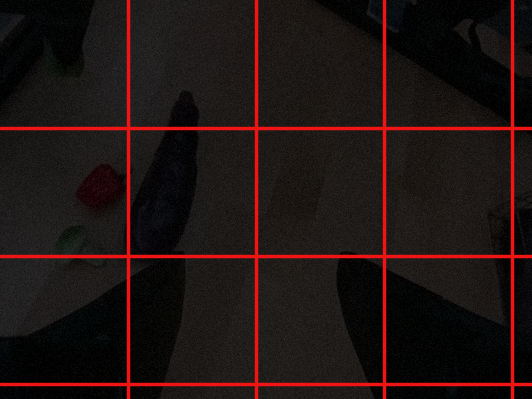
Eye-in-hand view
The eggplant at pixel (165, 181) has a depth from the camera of 27 centimetres.
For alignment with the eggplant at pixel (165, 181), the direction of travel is left.
